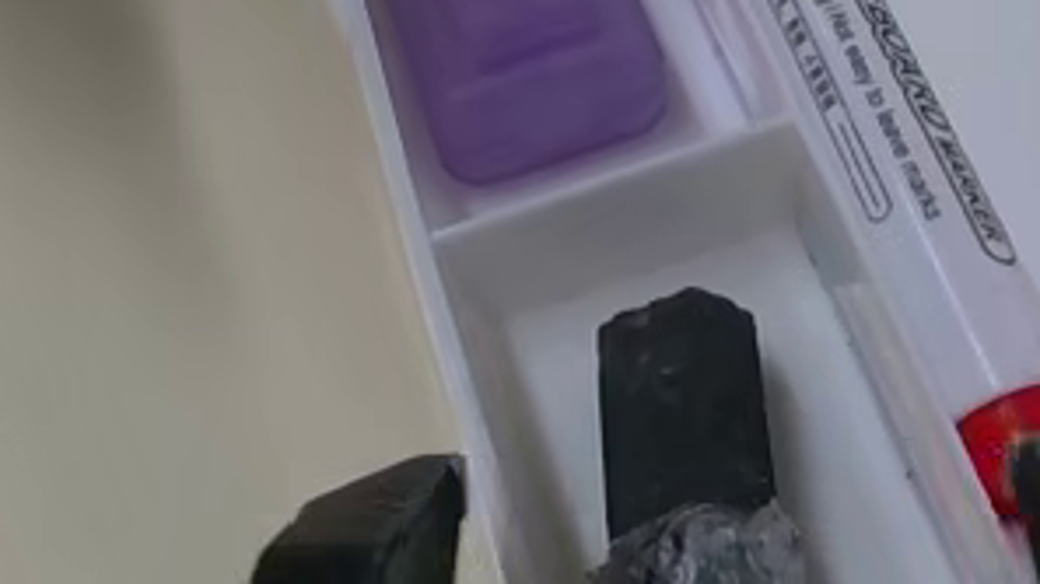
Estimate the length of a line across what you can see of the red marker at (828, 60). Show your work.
True span: about 1.2 cm
Edges: (791, 79), (898, 26)
Apparent span = sqrt((898 - 791)^2 + (79 - 26)^2) = 119 px
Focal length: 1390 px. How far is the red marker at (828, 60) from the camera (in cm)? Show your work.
Depth = focal length * true span / apparent span = 1390 * 1.2 / 119 = 14.0 cm
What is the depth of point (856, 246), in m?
0.135
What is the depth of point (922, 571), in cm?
12.5
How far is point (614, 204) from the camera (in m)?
0.141
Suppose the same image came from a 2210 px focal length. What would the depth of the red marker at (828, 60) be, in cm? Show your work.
Depth = focal length * true span / apparent span = 2210 * 1.2 / 119 = 22.3 cm
